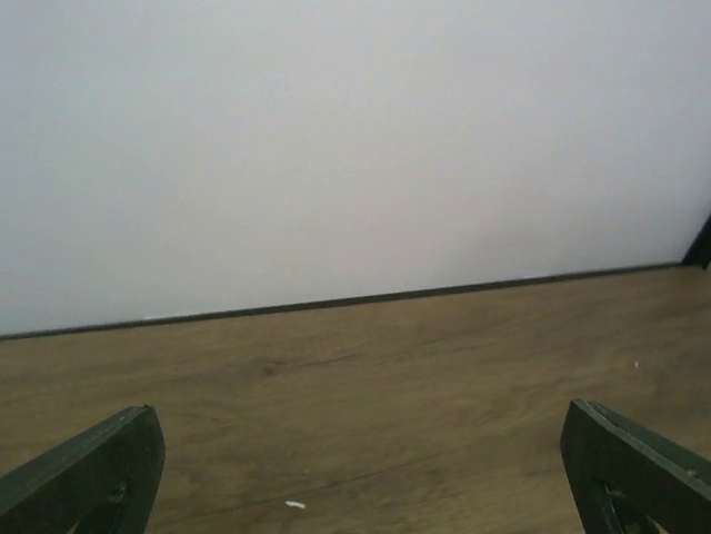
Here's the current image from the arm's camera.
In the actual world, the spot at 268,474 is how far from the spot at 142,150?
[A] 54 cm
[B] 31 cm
[B] 31 cm
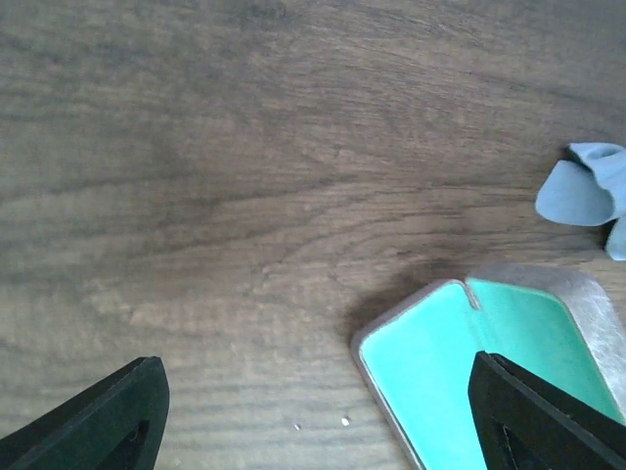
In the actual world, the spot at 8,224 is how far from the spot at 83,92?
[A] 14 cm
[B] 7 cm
[B] 7 cm
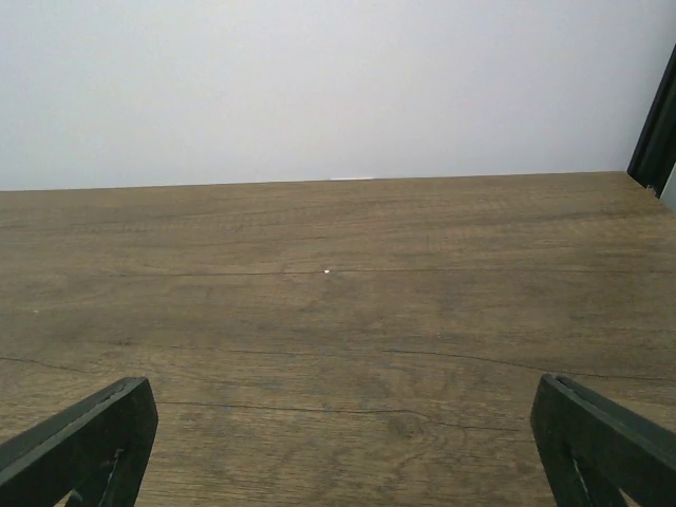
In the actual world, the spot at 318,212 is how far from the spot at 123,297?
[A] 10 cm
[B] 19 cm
[B] 19 cm
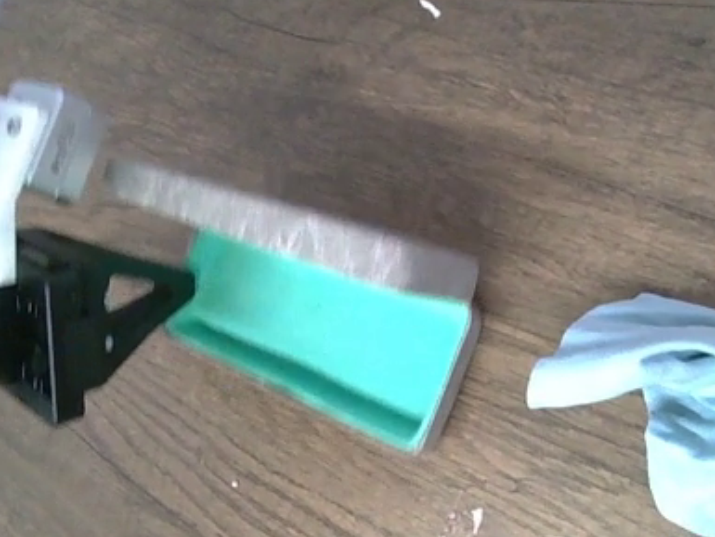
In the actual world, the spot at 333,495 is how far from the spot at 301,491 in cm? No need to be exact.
2 cm
